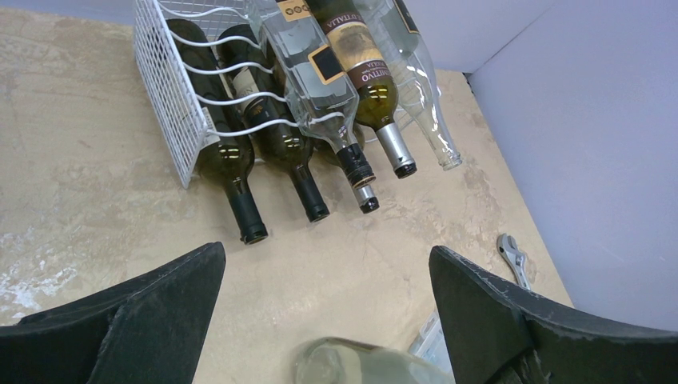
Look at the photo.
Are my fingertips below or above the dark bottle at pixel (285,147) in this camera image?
In the camera image, the fingertips are below the dark bottle at pixel (285,147).
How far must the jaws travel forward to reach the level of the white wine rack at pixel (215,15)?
I'd say 0.364 meters.
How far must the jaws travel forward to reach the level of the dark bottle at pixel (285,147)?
I'd say 0.262 meters.
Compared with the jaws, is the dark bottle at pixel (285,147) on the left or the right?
Going by the photo, left.
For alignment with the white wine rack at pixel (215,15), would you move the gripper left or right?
Left!
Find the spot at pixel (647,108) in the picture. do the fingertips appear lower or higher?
In the picture, the fingertips appear lower than the spot at pixel (647,108).
